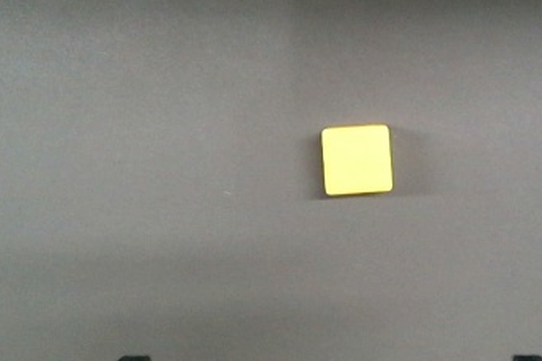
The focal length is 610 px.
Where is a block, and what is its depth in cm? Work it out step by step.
Location: (353, 150)
Endpoints: (323, 162), (390, 158)
Span in pixels = √((390 - 323)² + (162 - 158)²) = 67 px
Real span ≈ 5.1 cm
Depth = focal length × real span / span in pixels = 610 × 5.1 / 67 = 46.4 cm
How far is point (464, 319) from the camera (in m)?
0.521
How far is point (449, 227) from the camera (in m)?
0.515
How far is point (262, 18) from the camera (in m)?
0.503
